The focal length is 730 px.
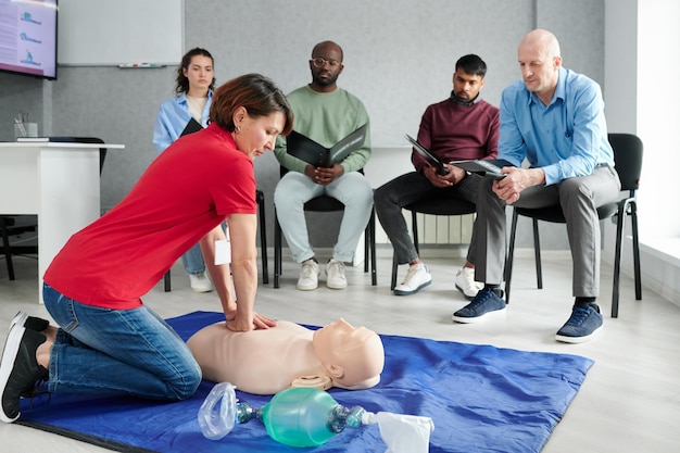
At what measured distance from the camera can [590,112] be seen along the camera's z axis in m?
2.87

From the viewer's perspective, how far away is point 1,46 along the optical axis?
15.1 ft

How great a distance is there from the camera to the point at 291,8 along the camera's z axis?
499 centimetres

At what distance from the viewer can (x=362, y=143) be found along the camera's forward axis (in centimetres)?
387

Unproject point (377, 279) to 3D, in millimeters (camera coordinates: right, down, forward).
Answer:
(205, 291, 4016)

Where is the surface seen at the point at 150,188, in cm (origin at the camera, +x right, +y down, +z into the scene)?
(-47, -9, 180)

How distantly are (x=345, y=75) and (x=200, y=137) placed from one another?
3225mm

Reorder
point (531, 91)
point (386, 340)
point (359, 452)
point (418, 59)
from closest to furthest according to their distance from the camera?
point (359, 452)
point (386, 340)
point (531, 91)
point (418, 59)

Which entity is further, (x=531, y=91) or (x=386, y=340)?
(x=531, y=91)

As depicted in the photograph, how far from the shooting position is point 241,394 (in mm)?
1959

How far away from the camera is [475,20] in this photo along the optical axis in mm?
4891

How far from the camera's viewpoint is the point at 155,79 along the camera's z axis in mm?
5086

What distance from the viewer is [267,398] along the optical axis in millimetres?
1939

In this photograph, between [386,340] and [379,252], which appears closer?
[386,340]

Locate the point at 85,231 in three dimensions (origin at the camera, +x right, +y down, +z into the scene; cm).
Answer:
(-64, 1, 183)

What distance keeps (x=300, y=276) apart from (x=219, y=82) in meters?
1.90

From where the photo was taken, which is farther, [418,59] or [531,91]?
[418,59]

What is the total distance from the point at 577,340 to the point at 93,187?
2434mm

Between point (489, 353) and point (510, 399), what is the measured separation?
45cm

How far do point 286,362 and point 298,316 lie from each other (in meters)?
1.13

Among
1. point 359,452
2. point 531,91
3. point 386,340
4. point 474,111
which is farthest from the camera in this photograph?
point 474,111

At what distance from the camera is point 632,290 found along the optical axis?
11.8 feet

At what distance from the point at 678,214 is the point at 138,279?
3.26 meters
